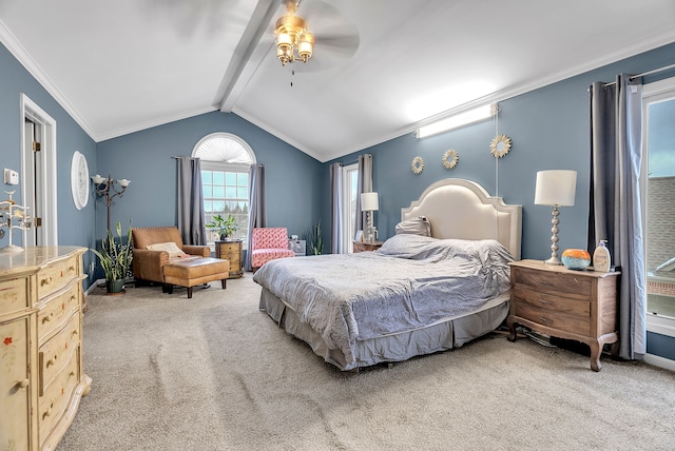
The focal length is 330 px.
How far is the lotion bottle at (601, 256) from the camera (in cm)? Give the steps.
Opposite edges: (602, 239), (602, 272)
True span ≈ 24.2 cm
Span in pixels = 272 - 239 = 33 px
Distance = focal length × true span / span in pixels = 330 × 24.2 / 33 = 242.0 cm
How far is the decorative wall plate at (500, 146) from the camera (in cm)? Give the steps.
Opposite edges: (500, 134), (500, 158)
True span ≈ 25.4 cm
Span in pixels = 158 - 134 = 24 px
Distance = focal length × true span / span in pixels = 330 × 25.4 / 24 = 349.2 cm
